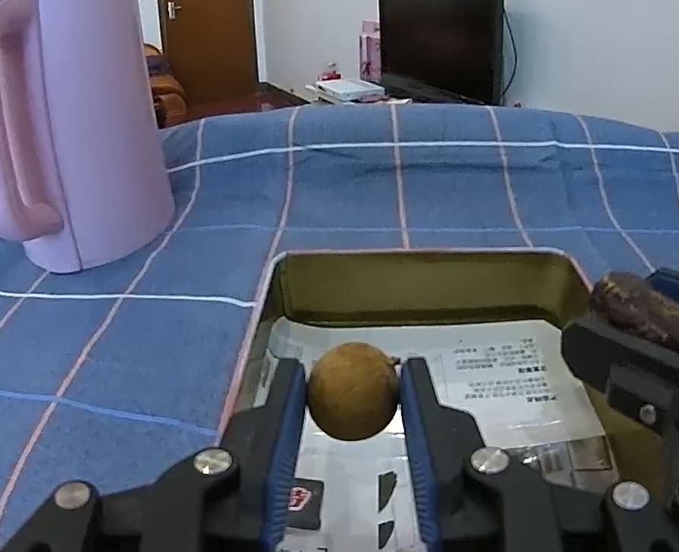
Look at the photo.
Find the distance between the dark fruit located at (645, 312) and the camera. A rough figure will do. 11 centimeters
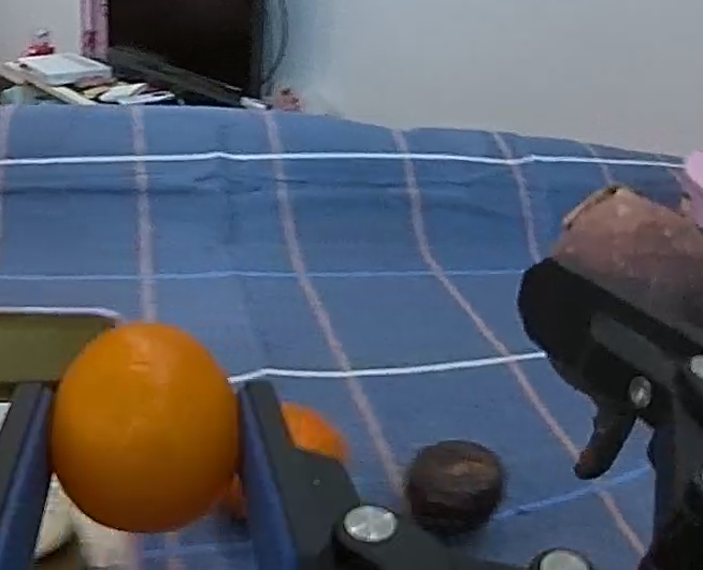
Find the distance between the point at (563, 57) and the camera. A rough figure will do. 118 centimeters
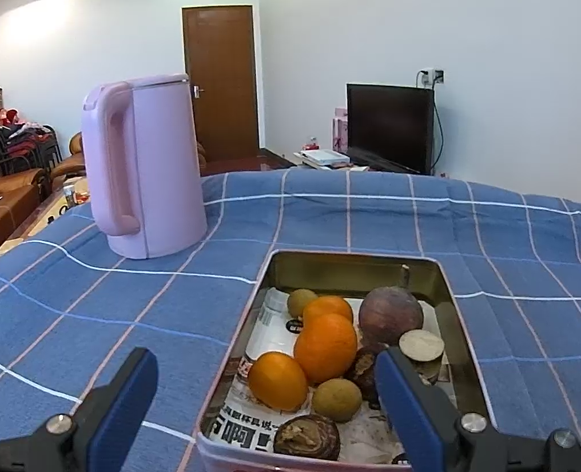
Find the distance between the dark purple round fruit located at (391, 315) and the camera. A rough figure will do. 23 centimeters
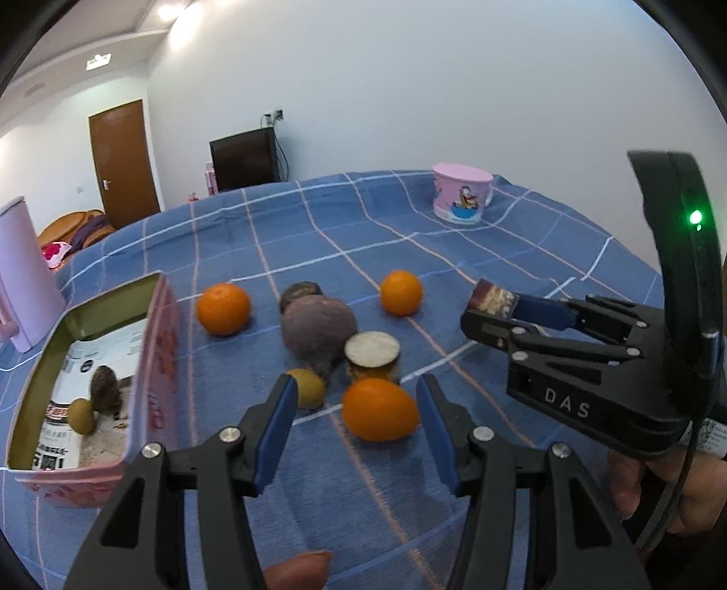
Find the distance between the big round purple fruit located at (318, 329) and the camera. A rough figure will do. 16 centimeters
